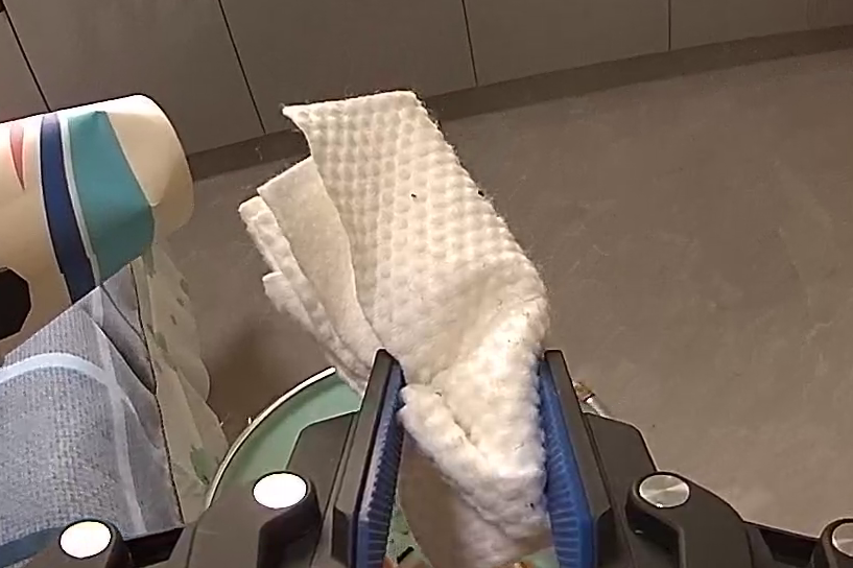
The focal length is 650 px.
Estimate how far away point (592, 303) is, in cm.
87.8
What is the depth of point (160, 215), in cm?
19.1
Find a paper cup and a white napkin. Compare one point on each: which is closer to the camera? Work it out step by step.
Paper cup: pixel (61, 197), depth ≈ 15.9 cm
White napkin: pixel (380, 239), depth ≈ 12.7 cm
Compare the depths: 12.7 < 15.9
Answer: white napkin
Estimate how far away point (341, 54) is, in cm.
115.0
